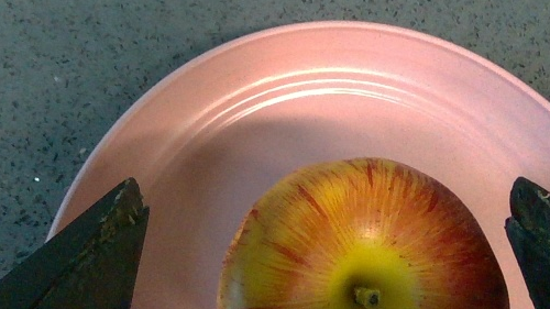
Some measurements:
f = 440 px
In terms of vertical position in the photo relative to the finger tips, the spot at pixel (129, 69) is further up.
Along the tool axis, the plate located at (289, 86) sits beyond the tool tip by 8.0 cm.
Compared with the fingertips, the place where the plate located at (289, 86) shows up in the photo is higher.
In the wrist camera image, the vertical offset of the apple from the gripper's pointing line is 1.4 cm down.
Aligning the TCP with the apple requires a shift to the right.
